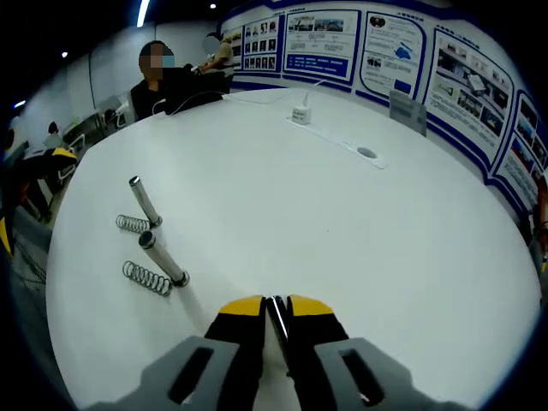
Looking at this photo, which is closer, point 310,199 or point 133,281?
point 133,281

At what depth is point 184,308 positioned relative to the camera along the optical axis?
109 millimetres

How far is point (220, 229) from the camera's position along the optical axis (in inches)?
6.45

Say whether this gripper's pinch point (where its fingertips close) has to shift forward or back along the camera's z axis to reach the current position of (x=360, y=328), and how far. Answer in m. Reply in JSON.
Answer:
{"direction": "back", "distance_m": 0.020}

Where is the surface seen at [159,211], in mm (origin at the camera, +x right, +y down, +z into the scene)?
(-133, 0, 173)

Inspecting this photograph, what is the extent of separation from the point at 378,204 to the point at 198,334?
0.234 m

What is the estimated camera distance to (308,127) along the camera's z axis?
370 millimetres

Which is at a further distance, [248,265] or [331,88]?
[331,88]

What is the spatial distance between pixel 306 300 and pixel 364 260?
0.270 feet

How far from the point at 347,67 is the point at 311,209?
2269mm

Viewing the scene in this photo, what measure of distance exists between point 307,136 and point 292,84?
261.0 centimetres

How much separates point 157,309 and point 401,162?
44.6 cm

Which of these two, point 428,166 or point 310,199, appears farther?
point 428,166

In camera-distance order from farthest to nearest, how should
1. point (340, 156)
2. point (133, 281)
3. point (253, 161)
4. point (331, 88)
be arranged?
point (331, 88) → point (340, 156) → point (253, 161) → point (133, 281)

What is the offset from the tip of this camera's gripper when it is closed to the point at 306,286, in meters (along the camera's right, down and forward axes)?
(0.018, -0.004, 0.005)

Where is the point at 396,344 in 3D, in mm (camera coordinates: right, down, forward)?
(95, 107, 90)

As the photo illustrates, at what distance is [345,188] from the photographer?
219 mm

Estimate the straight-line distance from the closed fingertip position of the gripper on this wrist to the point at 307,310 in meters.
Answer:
0.045

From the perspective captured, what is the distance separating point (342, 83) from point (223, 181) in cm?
227.6

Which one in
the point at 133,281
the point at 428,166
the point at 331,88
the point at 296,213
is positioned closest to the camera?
the point at 133,281

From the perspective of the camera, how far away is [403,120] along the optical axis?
862 mm

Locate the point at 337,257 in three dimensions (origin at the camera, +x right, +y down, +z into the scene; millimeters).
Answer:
(54, 40, 150)

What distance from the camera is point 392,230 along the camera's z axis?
0.174 metres

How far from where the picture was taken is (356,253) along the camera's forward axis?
0.504 ft

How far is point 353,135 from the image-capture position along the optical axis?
365 mm

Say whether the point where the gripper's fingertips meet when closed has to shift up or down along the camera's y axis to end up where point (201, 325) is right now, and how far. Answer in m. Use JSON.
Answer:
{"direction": "down", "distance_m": 0.020}

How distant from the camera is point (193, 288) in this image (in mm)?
122
